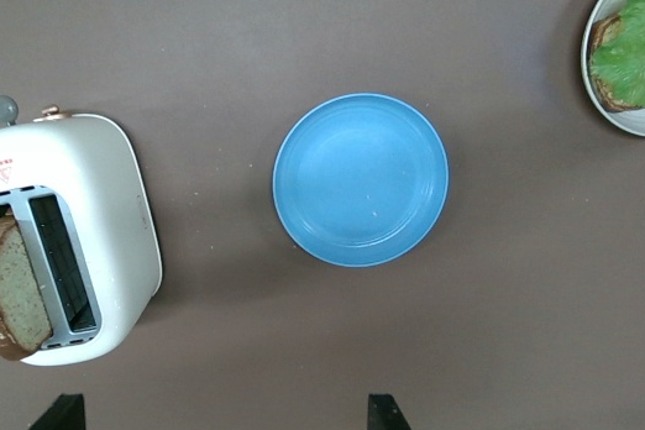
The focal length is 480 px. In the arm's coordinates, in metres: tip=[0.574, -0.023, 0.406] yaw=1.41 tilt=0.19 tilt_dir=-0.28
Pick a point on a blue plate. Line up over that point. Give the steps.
Blue plate: pixel (360, 171)
Where the gripper would land: (257, 177)
Error right in the picture ≈ 0.119 m
Error up in the picture ≈ 0.007 m
Picture right, in the arm's axes = (cos(yaw), sin(yaw)) = (cos(1.41), sin(1.41)) = (0.160, 0.987)
Picture up, in the arm's axes = (-sin(yaw), cos(yaw)) = (-0.987, 0.160)
Move = error right × picture right + error up × picture up = 0.119 × (0.160, 0.987) + 0.007 × (-0.987, 0.160) = (0.012, 0.119) m
Goal = tip + move = (0.574, -0.023) + (0.012, 0.119) = (0.586, 0.096) m
Length of the move = √(0.012² + 0.119²) = 0.120 m
Lined up already (within 0.02 m)? 0.120 ≥ 0.02, so no
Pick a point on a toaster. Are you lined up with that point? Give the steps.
Toaster: pixel (61, 171)
Where the gripper would land: (257, 177)
Error right in the picture ≈ -0.159 m
Error up in the picture ≈ 0.040 m
Picture right, in the arm's axes = (cos(yaw), sin(yaw)) = (cos(1.41), sin(1.41)) = (0.160, 0.987)
Picture up, in the arm's axes = (-sin(yaw), cos(yaw)) = (-0.987, 0.160)
Move = error right × picture right + error up × picture up = -0.159 × (0.160, 0.987) + 0.040 × (-0.987, 0.160) = (-0.065, -0.151) m
Goal = tip + move = (0.574, -0.023) + (-0.065, -0.151) = (0.509, -0.174) m
Length of the move = √((-0.065)² + (-0.151)²) = 0.164 m
Lined up (within 0.02 m)? 0.164 ≥ 0.02, so no
